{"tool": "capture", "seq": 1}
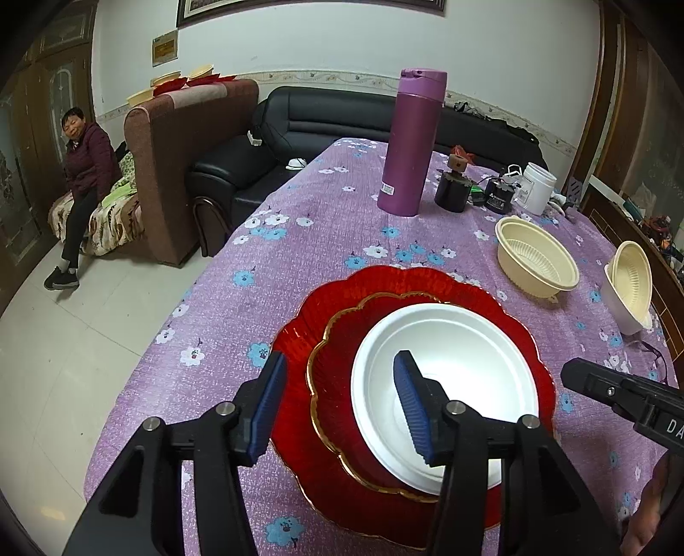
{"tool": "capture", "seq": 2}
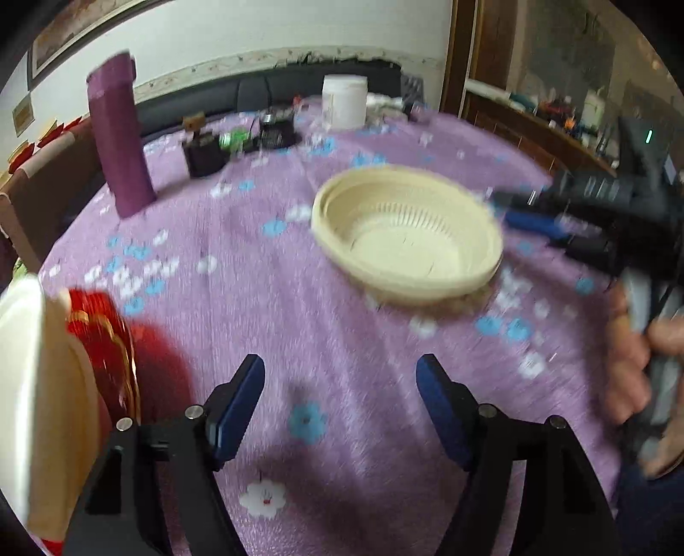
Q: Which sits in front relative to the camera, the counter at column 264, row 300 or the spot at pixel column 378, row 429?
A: The spot at pixel column 378, row 429
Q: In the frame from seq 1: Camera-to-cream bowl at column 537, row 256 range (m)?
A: 0.337 m
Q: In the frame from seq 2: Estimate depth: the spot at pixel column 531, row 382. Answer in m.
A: 0.144 m
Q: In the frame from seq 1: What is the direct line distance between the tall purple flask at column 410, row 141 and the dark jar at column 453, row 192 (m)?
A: 0.139 m
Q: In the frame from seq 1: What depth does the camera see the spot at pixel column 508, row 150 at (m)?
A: 1.211 m
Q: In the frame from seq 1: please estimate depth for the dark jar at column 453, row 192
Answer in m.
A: 0.394 m
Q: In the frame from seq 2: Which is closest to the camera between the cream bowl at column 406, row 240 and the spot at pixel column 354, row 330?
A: The spot at pixel column 354, row 330
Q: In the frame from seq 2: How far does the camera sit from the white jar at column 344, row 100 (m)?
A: 0.391 m
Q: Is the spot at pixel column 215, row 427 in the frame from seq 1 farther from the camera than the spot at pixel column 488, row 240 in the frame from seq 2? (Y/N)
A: N
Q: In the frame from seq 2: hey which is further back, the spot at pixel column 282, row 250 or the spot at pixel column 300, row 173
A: The spot at pixel column 300, row 173
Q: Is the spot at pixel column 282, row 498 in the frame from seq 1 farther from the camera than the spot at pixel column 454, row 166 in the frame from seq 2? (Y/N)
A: N
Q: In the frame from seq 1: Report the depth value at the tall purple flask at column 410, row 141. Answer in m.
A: 0.301 m
